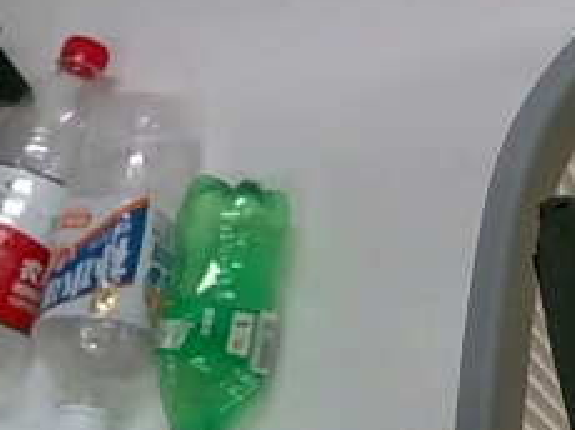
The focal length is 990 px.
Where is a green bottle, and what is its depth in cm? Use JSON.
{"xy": [216, 313], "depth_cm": 50.5}
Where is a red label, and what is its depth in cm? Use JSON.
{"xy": [6, 281], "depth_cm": 55.8}
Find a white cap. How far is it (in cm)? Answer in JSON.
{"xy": [83, 423], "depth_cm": 51.0}
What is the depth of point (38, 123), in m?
0.630
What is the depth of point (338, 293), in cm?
54.0
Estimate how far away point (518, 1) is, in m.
0.590
